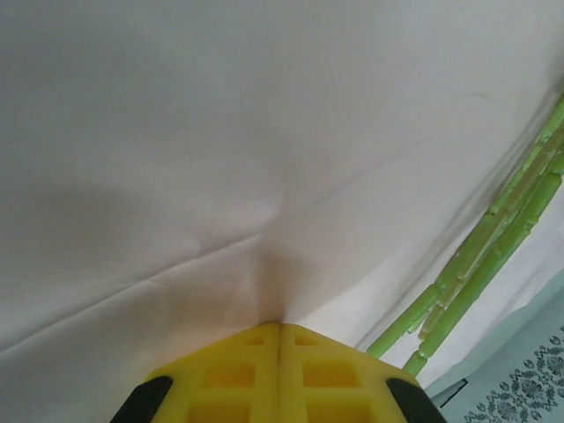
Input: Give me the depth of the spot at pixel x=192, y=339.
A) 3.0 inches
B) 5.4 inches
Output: A
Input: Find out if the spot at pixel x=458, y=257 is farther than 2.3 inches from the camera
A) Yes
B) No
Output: A
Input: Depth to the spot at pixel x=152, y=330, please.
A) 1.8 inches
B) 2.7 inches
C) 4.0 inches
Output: B
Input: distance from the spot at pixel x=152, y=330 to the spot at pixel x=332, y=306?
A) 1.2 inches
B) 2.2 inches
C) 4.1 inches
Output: B
